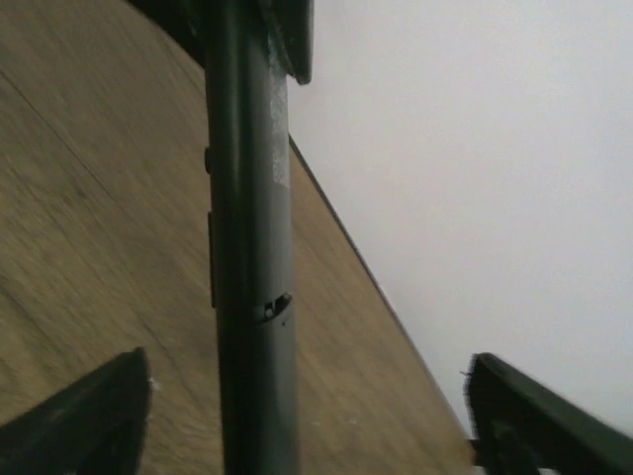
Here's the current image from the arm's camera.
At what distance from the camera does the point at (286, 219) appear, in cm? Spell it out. nine centimetres
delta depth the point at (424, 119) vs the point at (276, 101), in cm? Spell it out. thirty-one centimetres
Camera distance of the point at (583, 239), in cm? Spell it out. forty-one centimetres
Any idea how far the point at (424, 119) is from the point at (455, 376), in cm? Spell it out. forty centimetres
